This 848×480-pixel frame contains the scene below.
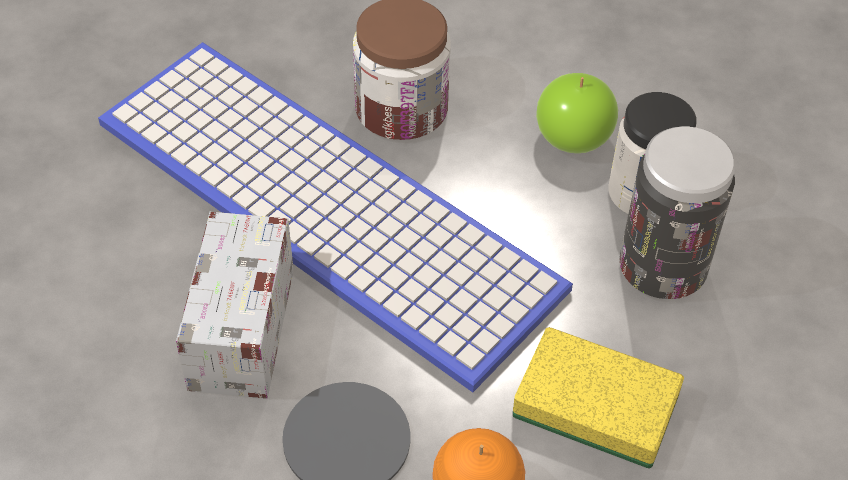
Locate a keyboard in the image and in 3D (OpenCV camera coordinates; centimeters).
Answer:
[342, 213], at (-6.9, -2.2, 114.4)

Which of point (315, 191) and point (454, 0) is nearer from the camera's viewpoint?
point (315, 191)

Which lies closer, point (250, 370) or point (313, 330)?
point (250, 370)

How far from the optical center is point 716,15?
1329 millimetres

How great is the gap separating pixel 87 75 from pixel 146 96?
3.08 inches

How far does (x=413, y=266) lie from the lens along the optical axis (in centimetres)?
111.0

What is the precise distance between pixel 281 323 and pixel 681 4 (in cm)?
53.9

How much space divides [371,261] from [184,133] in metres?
0.220

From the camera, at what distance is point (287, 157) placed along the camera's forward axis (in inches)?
46.53

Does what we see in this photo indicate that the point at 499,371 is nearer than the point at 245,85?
Yes

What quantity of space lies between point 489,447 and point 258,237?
9.93 inches

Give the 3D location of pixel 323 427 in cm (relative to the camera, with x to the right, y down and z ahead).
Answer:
(-7.7, 14.3, 103.0)

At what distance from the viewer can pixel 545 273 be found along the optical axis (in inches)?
43.60

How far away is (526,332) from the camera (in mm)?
1079

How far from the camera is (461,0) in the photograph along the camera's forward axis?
1337mm

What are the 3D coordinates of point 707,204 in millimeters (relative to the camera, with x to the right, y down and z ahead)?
(214, -27, 1020)

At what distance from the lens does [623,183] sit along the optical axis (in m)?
1.141

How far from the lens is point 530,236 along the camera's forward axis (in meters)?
1.153
